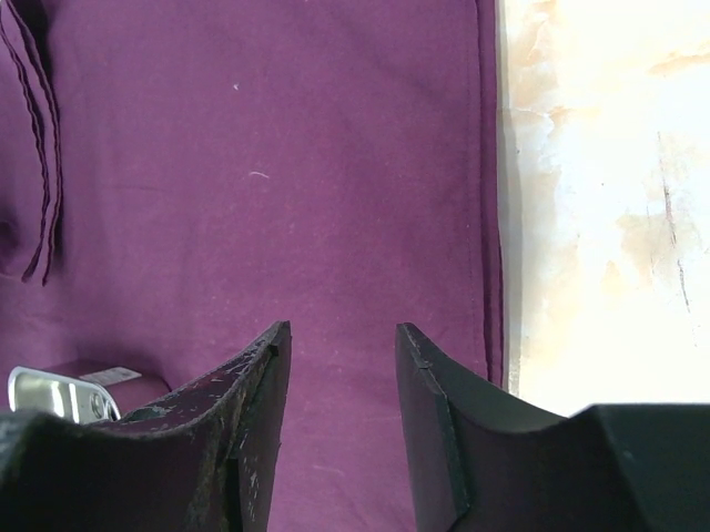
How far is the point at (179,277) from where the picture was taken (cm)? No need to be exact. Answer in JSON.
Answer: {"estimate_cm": 30}
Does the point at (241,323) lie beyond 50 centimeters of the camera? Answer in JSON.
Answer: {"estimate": false}
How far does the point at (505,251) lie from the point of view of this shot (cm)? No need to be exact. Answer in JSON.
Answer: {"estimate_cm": 19}
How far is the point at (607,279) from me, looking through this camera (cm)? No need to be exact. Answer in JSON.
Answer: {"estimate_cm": 17}
